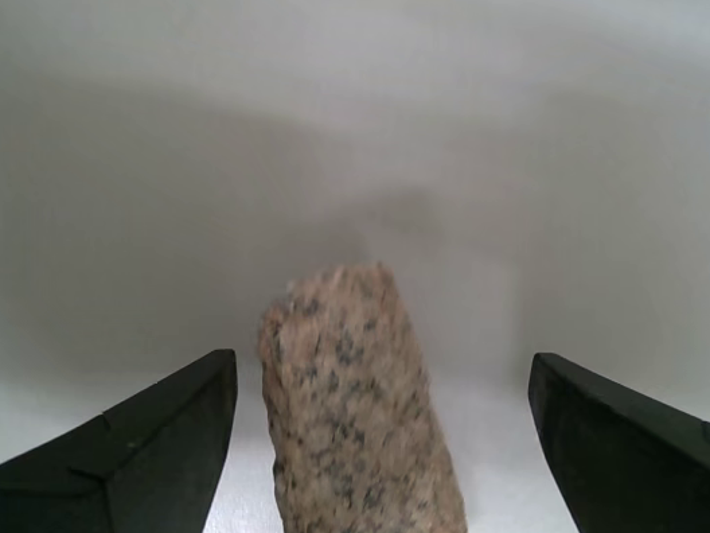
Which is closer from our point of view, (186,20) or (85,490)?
(85,490)

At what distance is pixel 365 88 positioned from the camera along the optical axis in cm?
11.4

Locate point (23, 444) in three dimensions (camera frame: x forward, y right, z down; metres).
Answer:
(0.117, -0.077, 0.042)

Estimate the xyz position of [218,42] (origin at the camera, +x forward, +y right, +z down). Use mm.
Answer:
(113, -30, -49)

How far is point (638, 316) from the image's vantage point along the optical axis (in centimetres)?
11.6

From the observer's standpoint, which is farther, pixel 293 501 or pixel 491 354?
pixel 491 354

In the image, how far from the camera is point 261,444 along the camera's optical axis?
11.6cm

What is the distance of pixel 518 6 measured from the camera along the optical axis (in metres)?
0.113

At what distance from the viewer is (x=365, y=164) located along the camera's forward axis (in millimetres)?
114

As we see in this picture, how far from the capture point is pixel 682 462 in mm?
65

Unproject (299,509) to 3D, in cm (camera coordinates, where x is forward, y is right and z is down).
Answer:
(8.5, -0.9, 4.0)

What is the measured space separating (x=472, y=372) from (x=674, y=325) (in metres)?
0.046

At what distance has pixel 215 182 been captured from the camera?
11.5 cm

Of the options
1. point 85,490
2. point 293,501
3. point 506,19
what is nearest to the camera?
point 85,490

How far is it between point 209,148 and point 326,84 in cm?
2.9

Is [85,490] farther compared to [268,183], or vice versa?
[268,183]

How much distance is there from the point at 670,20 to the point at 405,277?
0.079 meters

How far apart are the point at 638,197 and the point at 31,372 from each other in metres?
0.142

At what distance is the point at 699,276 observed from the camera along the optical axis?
0.115 m

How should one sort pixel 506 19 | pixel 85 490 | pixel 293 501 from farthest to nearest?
1. pixel 506 19
2. pixel 293 501
3. pixel 85 490

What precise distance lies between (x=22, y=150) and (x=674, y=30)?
5.71 inches

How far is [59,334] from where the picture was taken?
0.116m

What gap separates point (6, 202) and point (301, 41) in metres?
0.076
